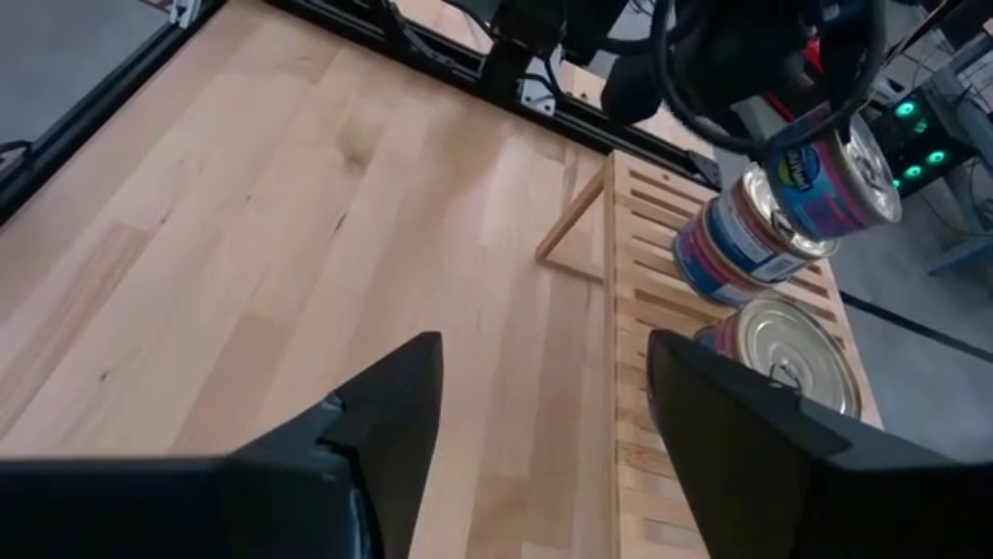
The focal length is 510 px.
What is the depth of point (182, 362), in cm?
39.8
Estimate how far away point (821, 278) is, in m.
0.489
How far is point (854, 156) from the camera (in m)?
0.317
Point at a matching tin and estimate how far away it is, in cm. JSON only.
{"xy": [730, 247], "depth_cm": 37.6}
